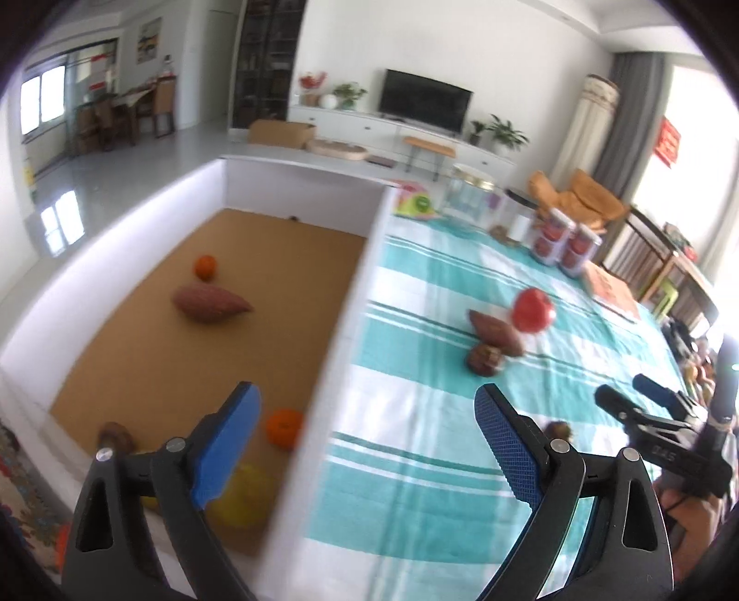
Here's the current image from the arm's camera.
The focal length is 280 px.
the spot at <388, 145> observed depth = 248 centimeters.
lens-to-spot at <464, 110> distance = 216 centimeters.
the spot at <239, 249> depth estimate = 37 centimeters.
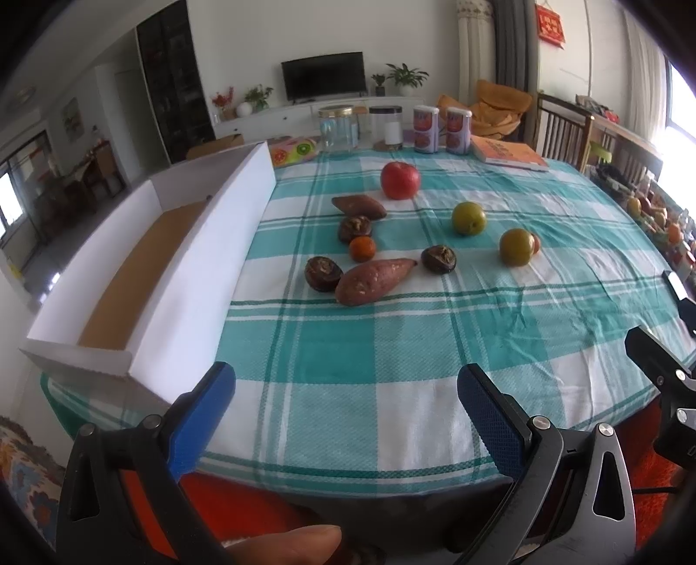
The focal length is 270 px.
the spot at <488, 288> observed depth = 27 centimeters.
lens-to-spot at <282, 375> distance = 23 centimeters.
the spot at <504, 114> depth estimate = 142 centimeters.
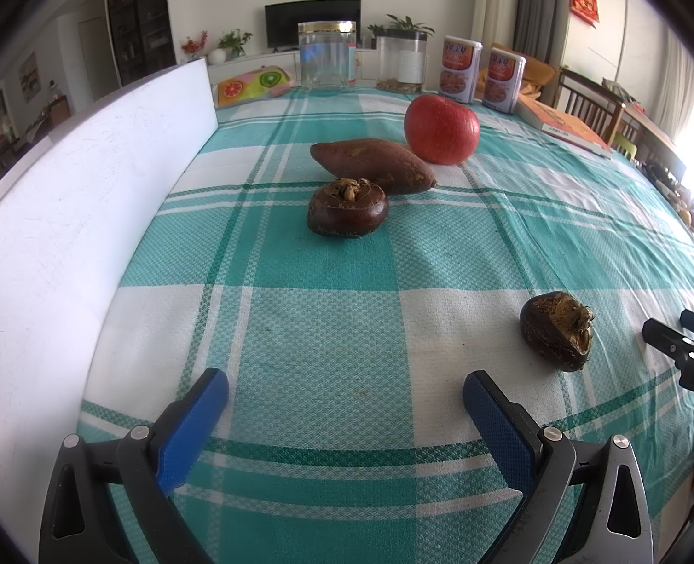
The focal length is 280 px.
the spot at <373, 73> observed depth = 40 centimeters.
lens-to-spot at <410, 440> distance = 10 centimeters.
the spot at <562, 245> depth estimate = 17 centimeters.
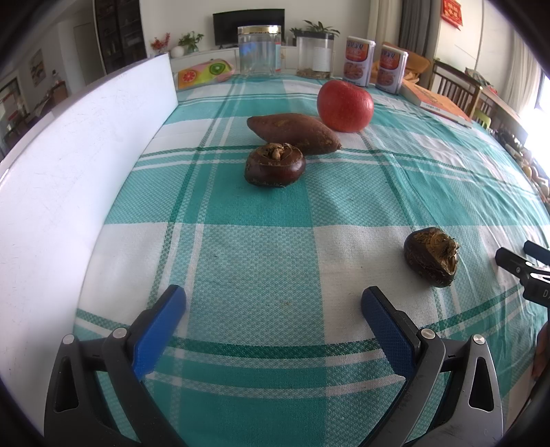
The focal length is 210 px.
the spot at <211, 395> observed depth = 8 centimeters.
lens-to-spot at <118, 127> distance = 15 centimeters.
the spot at <217, 236> depth estimate = 13 centimeters.
